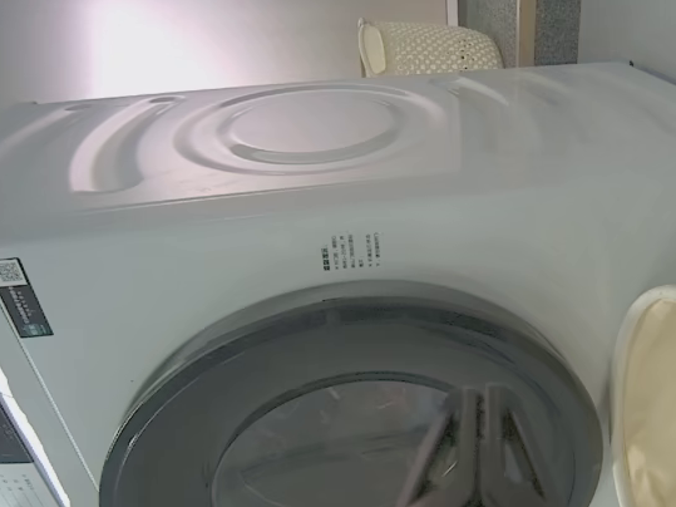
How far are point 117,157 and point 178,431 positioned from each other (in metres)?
0.28

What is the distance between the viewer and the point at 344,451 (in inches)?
25.22

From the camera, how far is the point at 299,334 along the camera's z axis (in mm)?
497

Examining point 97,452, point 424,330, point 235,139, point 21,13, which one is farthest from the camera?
point 21,13

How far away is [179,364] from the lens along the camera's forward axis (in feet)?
1.66

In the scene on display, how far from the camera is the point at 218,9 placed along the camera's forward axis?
1.28m

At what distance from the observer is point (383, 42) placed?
3.814 feet

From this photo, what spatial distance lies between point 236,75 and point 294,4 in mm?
178

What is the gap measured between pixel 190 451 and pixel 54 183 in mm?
258

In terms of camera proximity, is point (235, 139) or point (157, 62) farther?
point (157, 62)

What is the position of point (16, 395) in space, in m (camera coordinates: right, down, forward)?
(-0.251, 0.115, 0.549)

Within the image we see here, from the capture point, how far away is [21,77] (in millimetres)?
1293

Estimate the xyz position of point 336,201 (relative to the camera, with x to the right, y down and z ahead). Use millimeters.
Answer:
(0, -41, 520)

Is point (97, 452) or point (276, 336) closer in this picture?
point (276, 336)

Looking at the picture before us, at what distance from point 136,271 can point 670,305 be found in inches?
17.10

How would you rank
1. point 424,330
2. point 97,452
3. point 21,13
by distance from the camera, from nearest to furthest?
point 424,330
point 97,452
point 21,13

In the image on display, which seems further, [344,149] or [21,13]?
[21,13]

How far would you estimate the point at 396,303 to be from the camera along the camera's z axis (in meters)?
0.50

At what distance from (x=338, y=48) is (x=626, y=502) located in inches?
40.75

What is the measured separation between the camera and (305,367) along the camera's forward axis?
51.6cm

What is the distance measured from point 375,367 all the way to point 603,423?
259 mm

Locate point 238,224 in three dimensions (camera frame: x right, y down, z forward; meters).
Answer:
(-0.072, -0.021, 0.505)

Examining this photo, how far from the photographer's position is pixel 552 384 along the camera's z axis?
507mm
